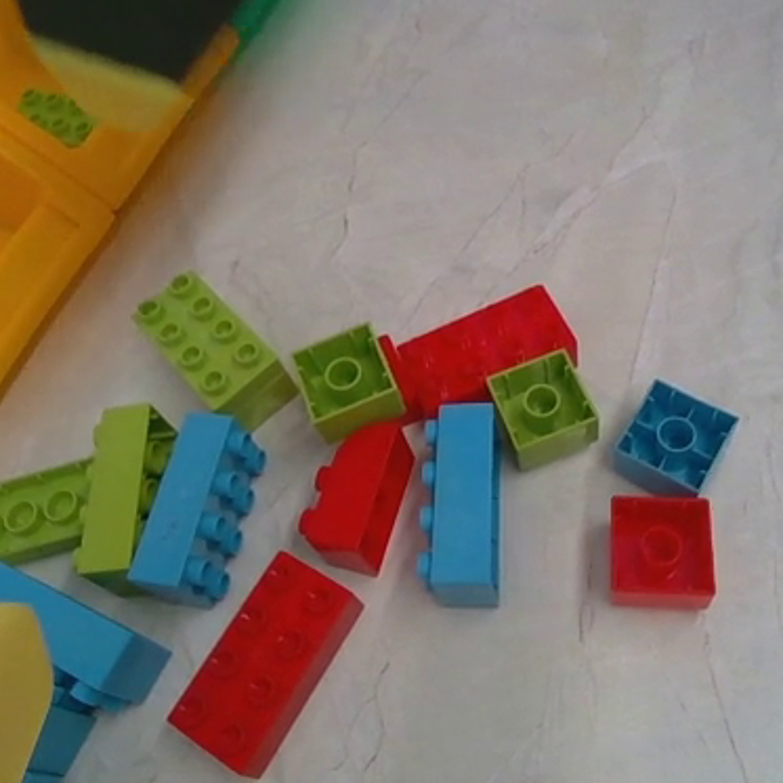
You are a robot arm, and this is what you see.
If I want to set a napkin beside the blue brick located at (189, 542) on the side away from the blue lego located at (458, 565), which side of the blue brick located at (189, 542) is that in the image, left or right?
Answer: left
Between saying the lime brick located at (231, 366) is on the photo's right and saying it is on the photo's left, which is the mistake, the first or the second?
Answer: the first
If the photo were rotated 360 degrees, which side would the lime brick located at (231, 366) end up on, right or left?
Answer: left
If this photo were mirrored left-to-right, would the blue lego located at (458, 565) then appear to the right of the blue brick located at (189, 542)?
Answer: no
